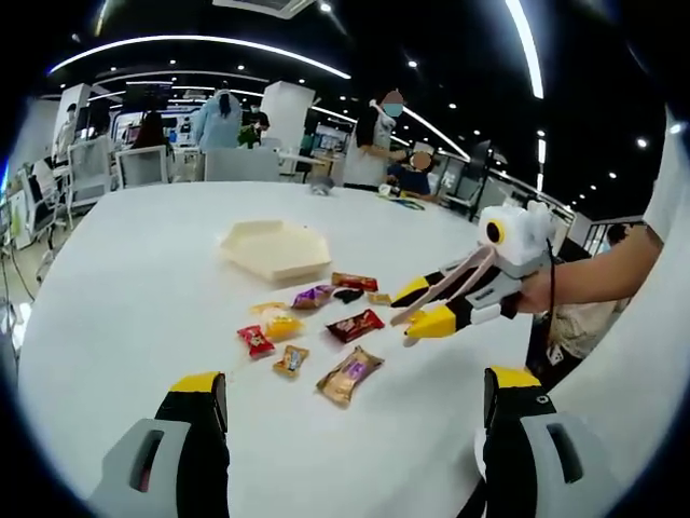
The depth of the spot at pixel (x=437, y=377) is 26.5 centimeters.
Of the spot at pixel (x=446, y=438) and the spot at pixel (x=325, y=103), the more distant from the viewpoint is the spot at pixel (x=325, y=103).
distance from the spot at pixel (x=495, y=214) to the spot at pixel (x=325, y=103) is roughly 647.1 centimeters
